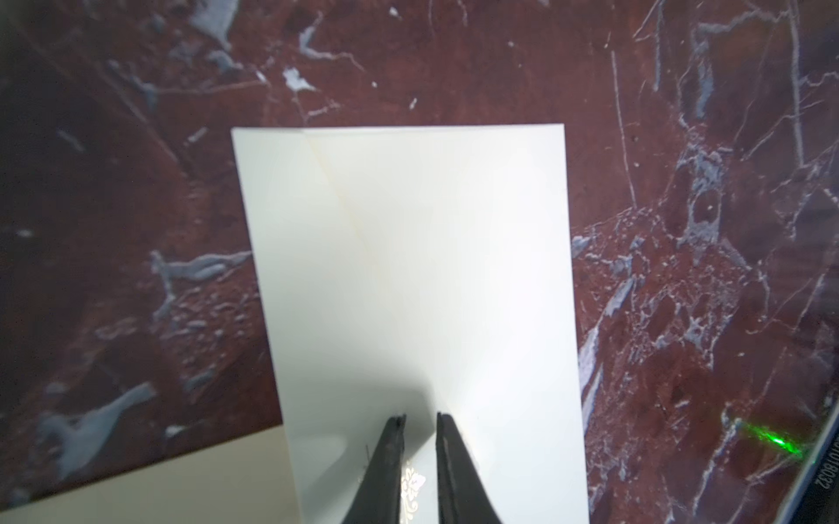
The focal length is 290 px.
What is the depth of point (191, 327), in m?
0.079
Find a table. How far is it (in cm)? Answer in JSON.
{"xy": [91, 227], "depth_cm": 7.1}
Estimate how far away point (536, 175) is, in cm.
11.1
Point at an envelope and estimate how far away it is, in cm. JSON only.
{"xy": [409, 271], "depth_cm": 9.7}
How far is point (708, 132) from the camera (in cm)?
14.2
